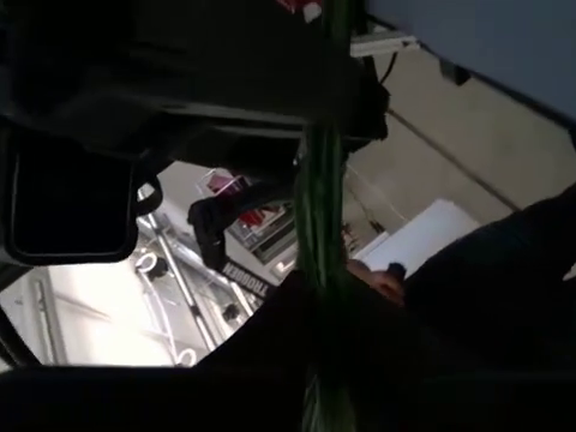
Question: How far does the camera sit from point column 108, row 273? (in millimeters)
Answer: 3811

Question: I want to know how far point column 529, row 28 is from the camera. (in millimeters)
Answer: 335

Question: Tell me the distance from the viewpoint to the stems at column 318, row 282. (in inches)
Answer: 4.0

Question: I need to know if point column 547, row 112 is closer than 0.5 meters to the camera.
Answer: Yes

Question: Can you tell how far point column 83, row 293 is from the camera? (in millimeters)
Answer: 3324

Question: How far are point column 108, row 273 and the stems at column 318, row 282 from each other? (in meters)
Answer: 4.150

